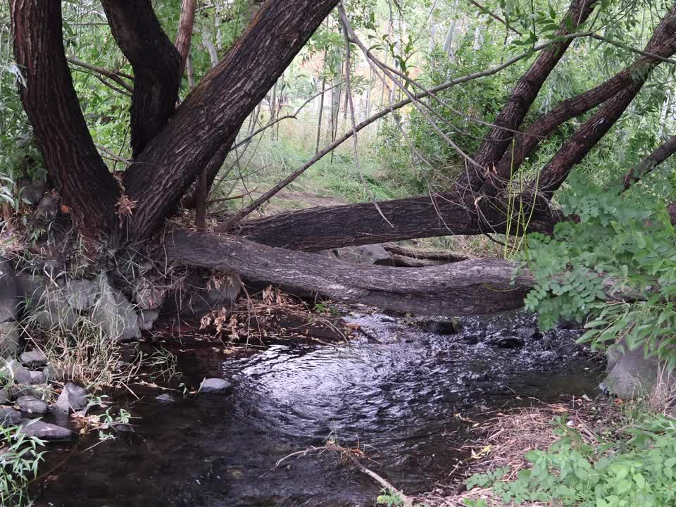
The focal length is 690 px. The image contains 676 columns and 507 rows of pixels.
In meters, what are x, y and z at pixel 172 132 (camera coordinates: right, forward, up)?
(-1.05, 4.34, 0.77)

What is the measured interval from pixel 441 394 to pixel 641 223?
5.33ft

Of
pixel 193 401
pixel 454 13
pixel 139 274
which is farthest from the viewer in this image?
pixel 454 13

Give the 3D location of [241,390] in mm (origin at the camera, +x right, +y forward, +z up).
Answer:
(-612, 4330, -865)

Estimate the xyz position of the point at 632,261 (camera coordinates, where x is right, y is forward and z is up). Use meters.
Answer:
(1.44, 3.39, -0.04)

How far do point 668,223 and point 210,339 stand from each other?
3313 millimetres

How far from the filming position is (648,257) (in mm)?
3080

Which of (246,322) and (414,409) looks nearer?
(414,409)

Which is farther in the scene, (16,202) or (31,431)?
(16,202)

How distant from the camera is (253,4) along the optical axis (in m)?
5.39

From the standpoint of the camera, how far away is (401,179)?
937 centimetres

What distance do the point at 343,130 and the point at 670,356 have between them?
861 centimetres

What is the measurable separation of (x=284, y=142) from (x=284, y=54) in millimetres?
6186

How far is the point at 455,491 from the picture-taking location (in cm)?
313

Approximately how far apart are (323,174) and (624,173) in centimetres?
536

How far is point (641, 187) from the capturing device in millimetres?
4388

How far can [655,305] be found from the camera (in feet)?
9.76

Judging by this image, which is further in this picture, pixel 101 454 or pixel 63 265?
pixel 63 265

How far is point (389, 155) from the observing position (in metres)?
9.72

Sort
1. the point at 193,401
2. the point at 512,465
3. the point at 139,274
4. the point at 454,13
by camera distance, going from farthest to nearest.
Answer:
1. the point at 454,13
2. the point at 139,274
3. the point at 193,401
4. the point at 512,465

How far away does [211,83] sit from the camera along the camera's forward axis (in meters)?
4.18

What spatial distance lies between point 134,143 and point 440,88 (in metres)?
2.16

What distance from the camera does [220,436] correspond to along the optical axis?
367 centimetres
